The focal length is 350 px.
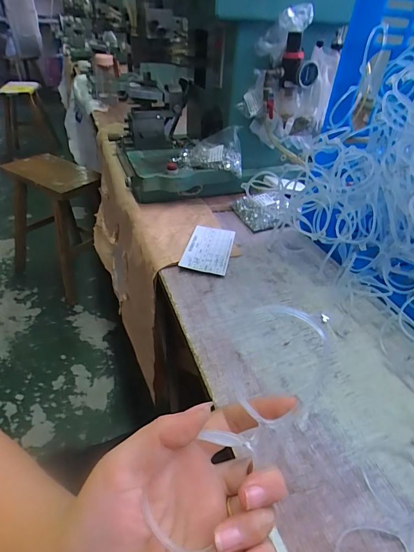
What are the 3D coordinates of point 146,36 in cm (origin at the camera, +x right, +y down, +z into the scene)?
(-12.4, -48.8, 70.9)

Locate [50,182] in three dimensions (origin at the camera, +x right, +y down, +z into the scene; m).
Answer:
(-0.596, -0.356, 1.324)

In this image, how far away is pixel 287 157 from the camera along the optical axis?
770 mm

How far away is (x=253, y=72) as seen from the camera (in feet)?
2.174

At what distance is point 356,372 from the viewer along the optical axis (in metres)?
0.402

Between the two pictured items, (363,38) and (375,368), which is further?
(363,38)

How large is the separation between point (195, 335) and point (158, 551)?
0.270 m

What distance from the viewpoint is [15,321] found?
141.7 centimetres

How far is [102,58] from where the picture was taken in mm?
1293

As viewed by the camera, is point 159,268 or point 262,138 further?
point 262,138

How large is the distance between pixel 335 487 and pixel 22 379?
47.09 inches

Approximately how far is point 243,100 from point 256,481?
67.1 cm

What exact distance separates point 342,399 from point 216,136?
0.575 m

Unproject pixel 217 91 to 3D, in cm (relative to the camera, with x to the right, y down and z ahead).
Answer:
(2.2, -39.4, 74.2)

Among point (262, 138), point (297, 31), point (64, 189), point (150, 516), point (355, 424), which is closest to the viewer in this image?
point (150, 516)

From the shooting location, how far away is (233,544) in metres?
0.156

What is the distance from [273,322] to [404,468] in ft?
0.674

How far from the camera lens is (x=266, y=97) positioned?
0.662 m

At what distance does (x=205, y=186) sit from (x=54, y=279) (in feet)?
3.975

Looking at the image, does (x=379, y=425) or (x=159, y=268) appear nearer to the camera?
(x=379, y=425)

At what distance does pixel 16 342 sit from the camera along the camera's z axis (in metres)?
1.351

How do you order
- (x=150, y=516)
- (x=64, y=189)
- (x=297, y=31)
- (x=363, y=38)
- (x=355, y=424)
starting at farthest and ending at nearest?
(x=64, y=189) → (x=297, y=31) → (x=363, y=38) → (x=355, y=424) → (x=150, y=516)

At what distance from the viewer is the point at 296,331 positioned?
452mm
